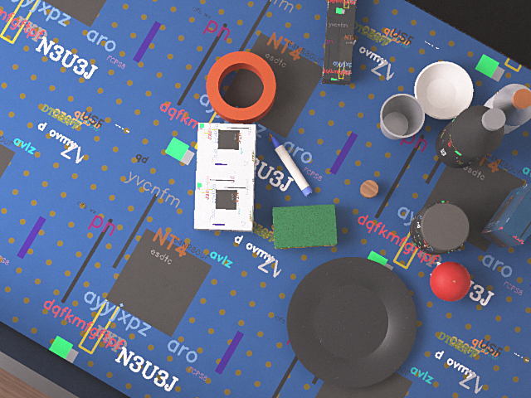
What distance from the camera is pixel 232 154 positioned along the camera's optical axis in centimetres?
170.9

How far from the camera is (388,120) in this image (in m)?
1.771

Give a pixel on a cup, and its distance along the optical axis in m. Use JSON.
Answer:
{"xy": [401, 116], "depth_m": 1.771}

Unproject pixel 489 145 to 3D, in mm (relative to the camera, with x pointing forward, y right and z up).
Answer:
(1561, 333, 79)

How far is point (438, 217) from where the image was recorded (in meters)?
1.640

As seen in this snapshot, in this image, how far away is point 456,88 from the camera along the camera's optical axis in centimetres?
177.3

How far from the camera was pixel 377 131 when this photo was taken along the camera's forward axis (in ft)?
5.819

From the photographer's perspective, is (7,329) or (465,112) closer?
(465,112)

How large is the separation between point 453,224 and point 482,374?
0.279m

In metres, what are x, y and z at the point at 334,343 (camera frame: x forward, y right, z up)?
(1.743, 0.115, -0.240)

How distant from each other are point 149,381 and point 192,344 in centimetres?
9.2

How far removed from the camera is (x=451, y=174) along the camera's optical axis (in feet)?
5.796

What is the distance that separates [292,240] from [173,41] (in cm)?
39.6

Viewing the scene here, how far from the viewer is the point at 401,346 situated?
173.3 cm

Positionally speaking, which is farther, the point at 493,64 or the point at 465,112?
the point at 493,64

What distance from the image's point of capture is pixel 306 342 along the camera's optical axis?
1.736 meters

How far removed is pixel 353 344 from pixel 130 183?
0.460 m
